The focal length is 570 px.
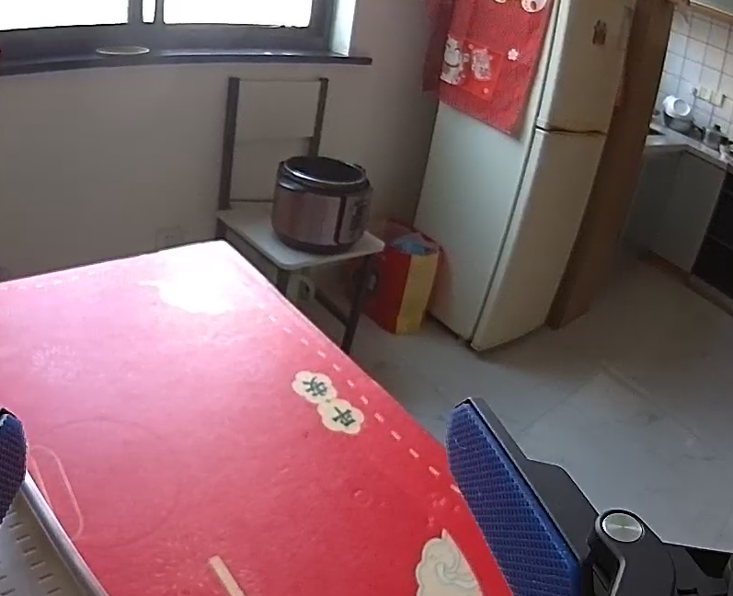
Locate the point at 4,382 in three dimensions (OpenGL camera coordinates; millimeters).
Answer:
(-406, -103, -549)

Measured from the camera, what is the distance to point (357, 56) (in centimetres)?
182.2

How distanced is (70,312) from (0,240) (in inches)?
33.69

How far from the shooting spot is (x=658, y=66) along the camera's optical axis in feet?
6.26

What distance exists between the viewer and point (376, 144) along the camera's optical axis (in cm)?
206.6

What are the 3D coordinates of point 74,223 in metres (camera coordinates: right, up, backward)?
(-0.808, 0.206, -1.432)

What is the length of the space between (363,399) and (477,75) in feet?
4.79

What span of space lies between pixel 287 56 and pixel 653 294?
2401 millimetres

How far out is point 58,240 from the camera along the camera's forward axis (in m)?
1.42

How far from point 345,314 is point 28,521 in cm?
166.8

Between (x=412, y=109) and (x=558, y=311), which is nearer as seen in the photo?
(x=412, y=109)

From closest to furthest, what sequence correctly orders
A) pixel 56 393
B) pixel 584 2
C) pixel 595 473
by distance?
pixel 56 393
pixel 584 2
pixel 595 473

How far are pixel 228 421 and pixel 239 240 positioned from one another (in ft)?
4.01

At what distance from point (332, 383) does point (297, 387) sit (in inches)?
1.76

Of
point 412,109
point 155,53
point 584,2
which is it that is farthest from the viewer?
point 412,109

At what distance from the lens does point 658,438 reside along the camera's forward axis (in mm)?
1899

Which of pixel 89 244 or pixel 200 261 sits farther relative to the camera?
pixel 89 244

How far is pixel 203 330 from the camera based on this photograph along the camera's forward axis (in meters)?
0.72

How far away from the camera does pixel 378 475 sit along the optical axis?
1.902 feet

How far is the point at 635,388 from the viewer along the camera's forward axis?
2.13 metres

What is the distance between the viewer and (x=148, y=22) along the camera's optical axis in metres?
1.41

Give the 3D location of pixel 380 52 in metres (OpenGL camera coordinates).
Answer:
(0.078, 0.846, -1.866)

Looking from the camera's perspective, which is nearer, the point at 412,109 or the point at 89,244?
the point at 89,244
